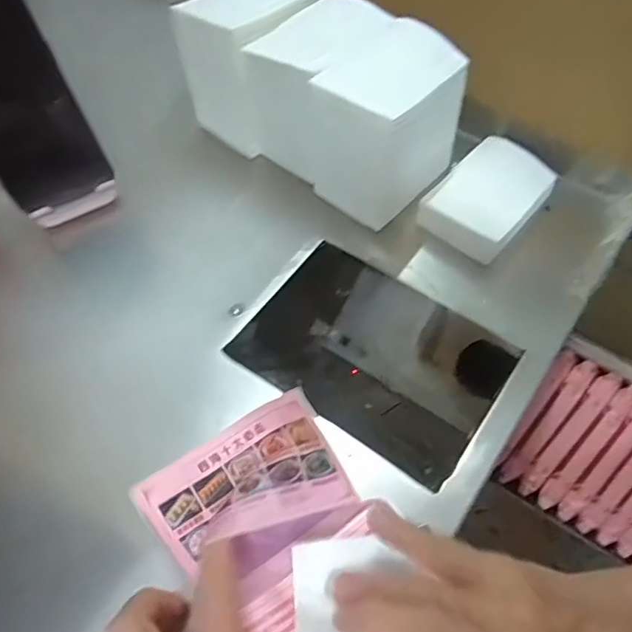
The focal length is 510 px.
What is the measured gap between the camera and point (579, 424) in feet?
1.255

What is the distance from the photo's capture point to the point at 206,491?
0.298 m

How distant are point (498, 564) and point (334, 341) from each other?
1.076 ft

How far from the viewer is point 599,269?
38.7cm

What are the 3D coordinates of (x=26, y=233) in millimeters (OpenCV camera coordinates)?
(-233, -65, 435)

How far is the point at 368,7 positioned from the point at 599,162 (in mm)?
219

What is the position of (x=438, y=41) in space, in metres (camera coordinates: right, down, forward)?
(0.088, -0.192, 0.374)

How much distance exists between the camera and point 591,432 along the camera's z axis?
38.0 centimetres

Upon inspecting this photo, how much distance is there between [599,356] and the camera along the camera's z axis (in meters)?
0.419

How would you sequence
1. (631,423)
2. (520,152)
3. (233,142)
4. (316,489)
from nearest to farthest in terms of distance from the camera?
(316,489) < (631,423) < (520,152) < (233,142)

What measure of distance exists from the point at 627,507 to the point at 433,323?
0.731 feet

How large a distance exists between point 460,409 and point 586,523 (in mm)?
150

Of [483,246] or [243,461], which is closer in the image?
[243,461]

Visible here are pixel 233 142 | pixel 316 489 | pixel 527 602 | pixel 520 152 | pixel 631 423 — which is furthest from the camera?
pixel 233 142

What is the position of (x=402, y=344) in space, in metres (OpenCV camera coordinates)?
(0.088, 0.030, 0.517)

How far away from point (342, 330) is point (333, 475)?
256 mm

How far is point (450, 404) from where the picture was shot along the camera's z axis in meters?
0.498

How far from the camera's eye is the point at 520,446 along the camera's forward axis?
398 millimetres

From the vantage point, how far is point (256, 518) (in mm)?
272

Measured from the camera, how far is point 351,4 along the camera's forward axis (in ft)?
1.329

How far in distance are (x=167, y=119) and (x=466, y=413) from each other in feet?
1.279

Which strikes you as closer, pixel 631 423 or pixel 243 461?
pixel 243 461
